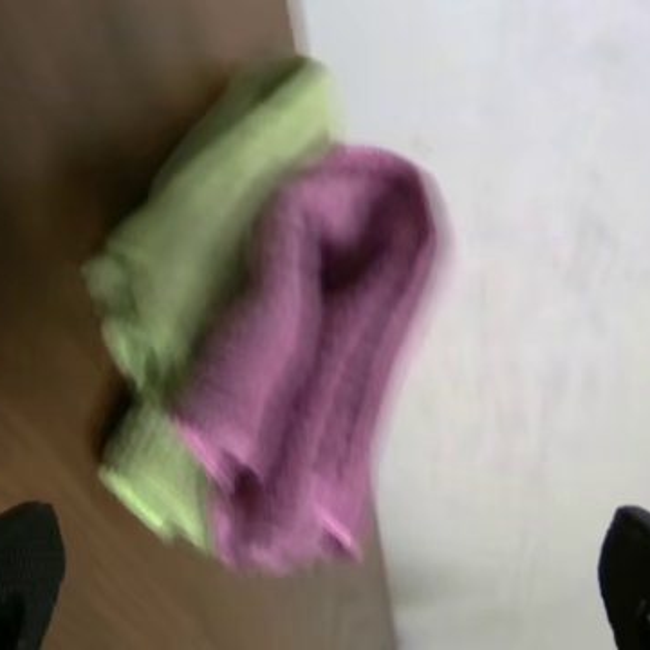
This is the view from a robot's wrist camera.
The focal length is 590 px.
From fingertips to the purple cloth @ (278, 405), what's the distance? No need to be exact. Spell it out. nine centimetres
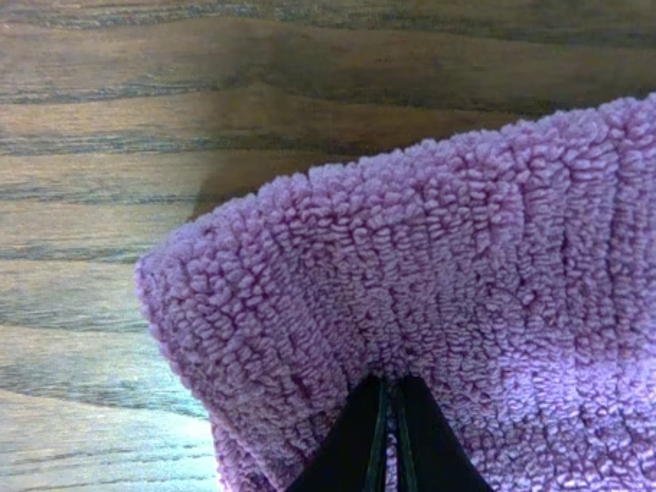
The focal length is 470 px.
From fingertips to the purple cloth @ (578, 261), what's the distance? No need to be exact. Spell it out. five centimetres
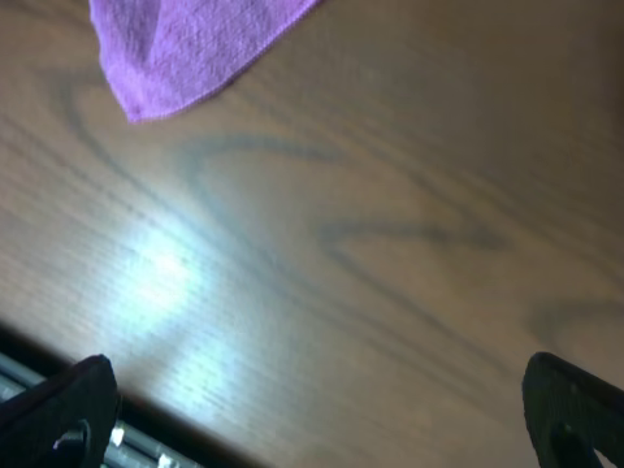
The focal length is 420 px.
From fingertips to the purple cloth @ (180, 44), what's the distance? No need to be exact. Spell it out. twenty-one centimetres
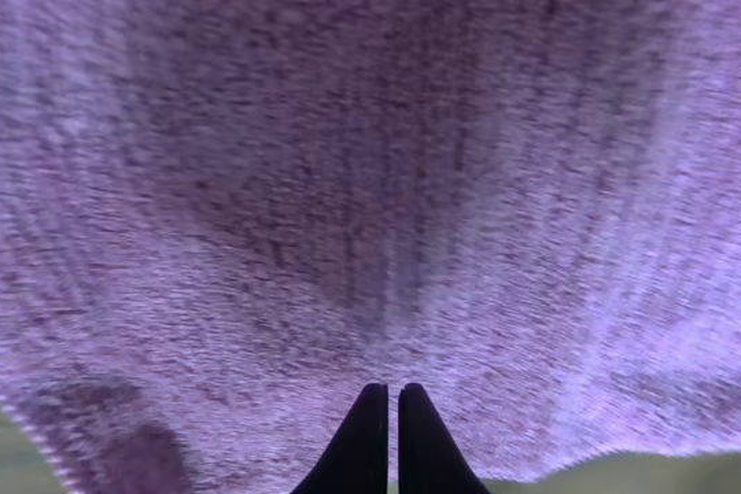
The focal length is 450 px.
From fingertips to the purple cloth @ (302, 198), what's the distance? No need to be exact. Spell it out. five centimetres
